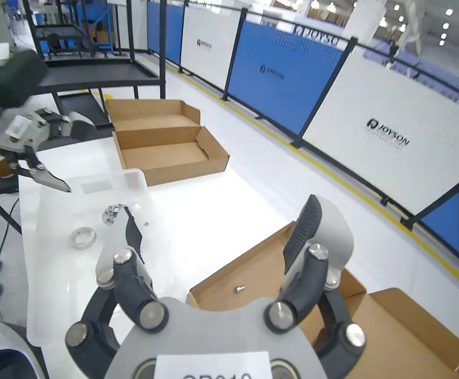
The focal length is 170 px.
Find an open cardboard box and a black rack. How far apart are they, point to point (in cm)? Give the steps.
Open cardboard box: pixel (169, 144), depth ≈ 66.0 cm
Black rack: pixel (89, 71), depth ≈ 63.1 cm
Offset in the image plane ≈ 42.2 cm
Depth offset = 66.0 - 63.1 = 2.9 cm
Straight-line distance = √(offset in the image plane² + depth offset²) = √(42.2² + 2.9²) = 42.3 cm
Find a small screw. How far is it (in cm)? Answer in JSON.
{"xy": [239, 288], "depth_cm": 34.1}
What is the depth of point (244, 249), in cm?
40.8
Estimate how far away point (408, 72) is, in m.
1.126
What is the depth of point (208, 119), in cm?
193.8
